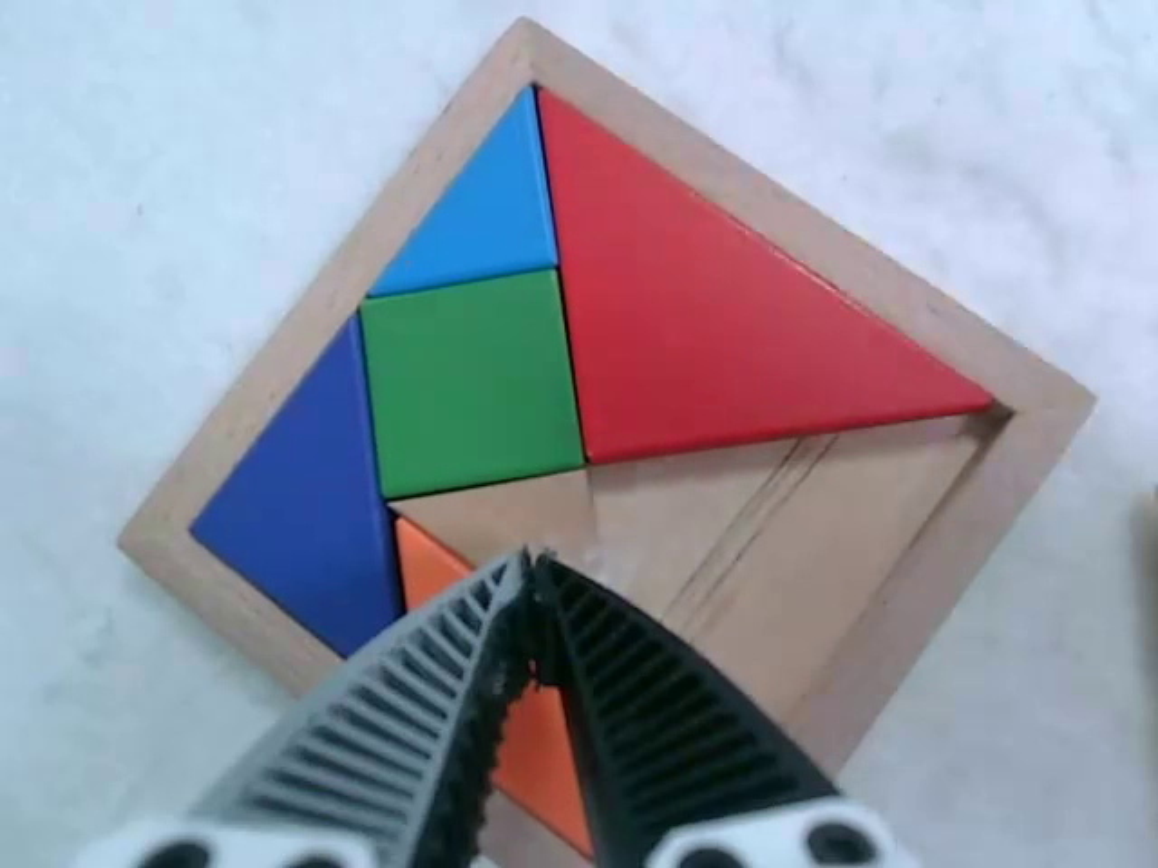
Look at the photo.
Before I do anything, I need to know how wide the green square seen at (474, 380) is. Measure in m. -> approximately 0.03m
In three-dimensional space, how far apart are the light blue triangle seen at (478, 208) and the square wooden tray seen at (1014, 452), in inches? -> approximately 4in
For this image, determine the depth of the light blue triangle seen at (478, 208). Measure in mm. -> approximately 144mm
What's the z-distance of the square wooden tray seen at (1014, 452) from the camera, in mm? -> approximately 138mm
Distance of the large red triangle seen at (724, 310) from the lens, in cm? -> approximately 14cm
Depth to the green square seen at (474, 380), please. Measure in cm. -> approximately 14cm
